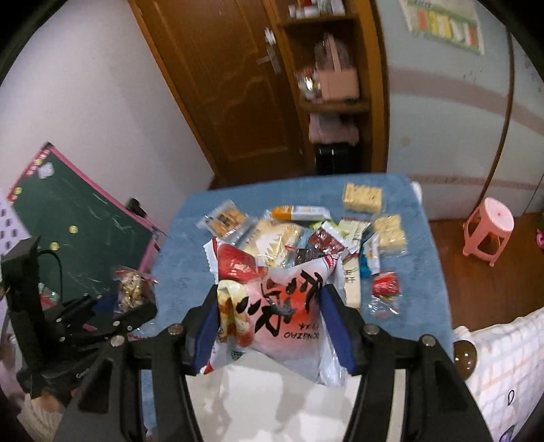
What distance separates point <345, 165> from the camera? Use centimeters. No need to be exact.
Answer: approx. 109 centimeters
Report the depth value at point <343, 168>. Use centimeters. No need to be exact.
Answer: approx. 111 centimeters
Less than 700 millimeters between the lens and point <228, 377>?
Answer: yes
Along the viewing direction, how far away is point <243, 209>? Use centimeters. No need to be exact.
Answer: approx. 52 centimeters
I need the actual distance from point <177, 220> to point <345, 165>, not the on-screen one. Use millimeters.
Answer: approx. 938 millimeters
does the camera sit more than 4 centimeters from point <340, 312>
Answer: yes
